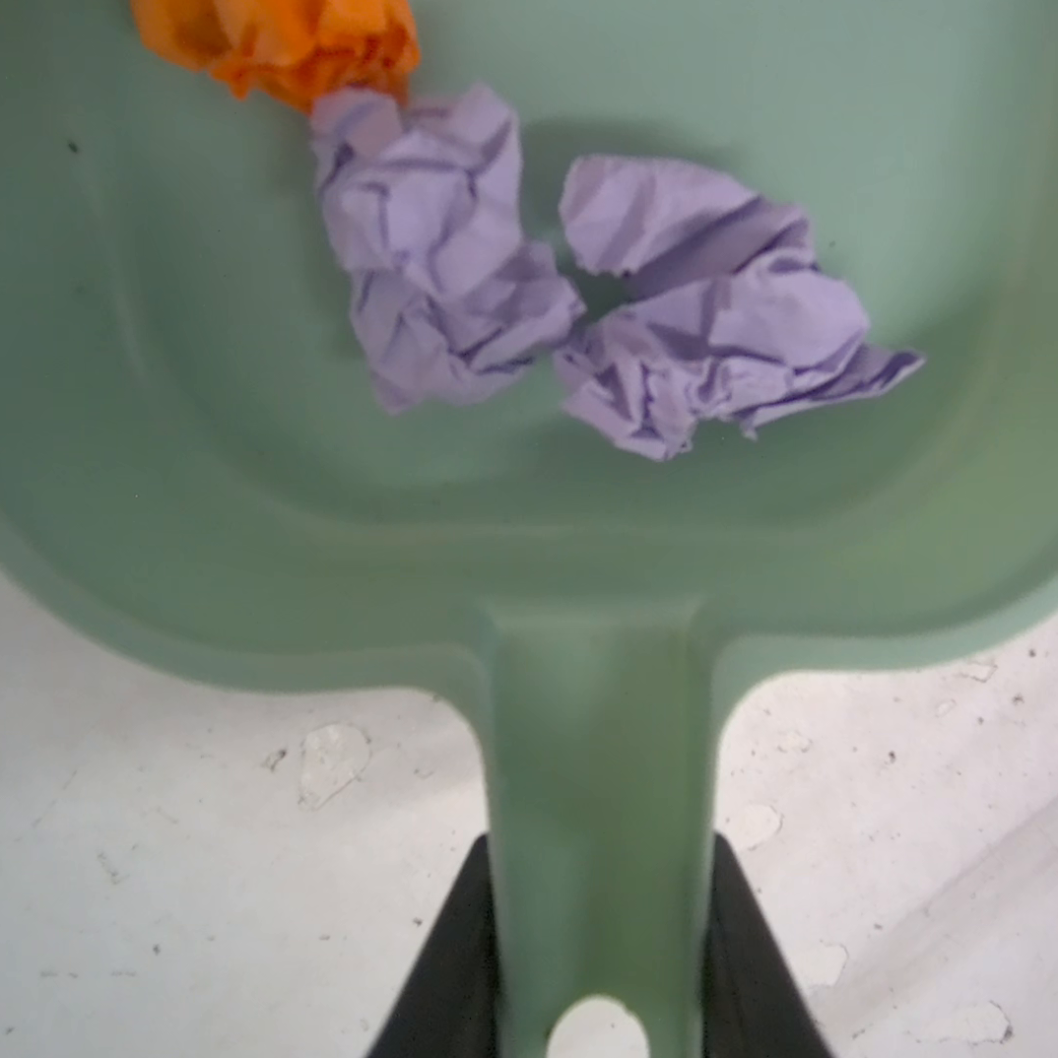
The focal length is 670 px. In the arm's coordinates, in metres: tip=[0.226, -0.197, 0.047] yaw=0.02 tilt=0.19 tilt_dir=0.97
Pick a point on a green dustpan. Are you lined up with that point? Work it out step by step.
Green dustpan: at (971, 85)
Going straight down, the gripper lands at: (599, 882)
Gap right in the image ≈ 0.054 m
Gap up in the image ≈ 0.100 m
Image right, in the arm's axes = (cos(yaw), sin(yaw)) = (cos(0.02), sin(0.02)) = (1.000, 0.020)
Image up, in the arm's axes = (-sin(yaw), cos(yaw)) = (-0.020, 1.000)
Move = gap right * image right + gap up * image up = 0.054 * (1.000, 0.020) + 0.100 * (-0.020, 1.000) = (0.052, 0.101) m
New position = tip + move = (0.226, -0.197) + (0.052, 0.101) = (0.278, -0.096) m
Distance to move = sqrt(0.052^2 + 0.101^2) = 0.114 m
Lined up (within 0.02 m)? 0.114 >= 0.02, so no
